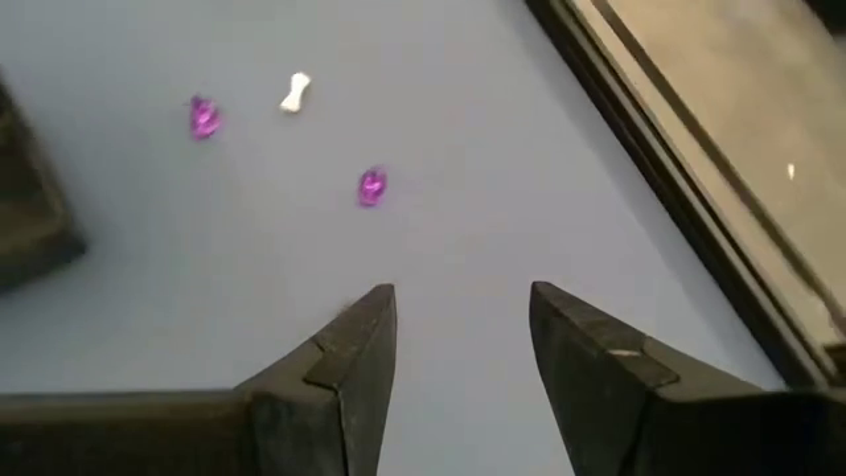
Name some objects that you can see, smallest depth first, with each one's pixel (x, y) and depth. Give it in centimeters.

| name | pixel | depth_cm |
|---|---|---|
| shiny purple wrapped candy | [205, 118] | 23.8 |
| shiny purple wrapped candy | [373, 184] | 24.7 |
| small white bone-shaped object | [300, 82] | 25.8 |

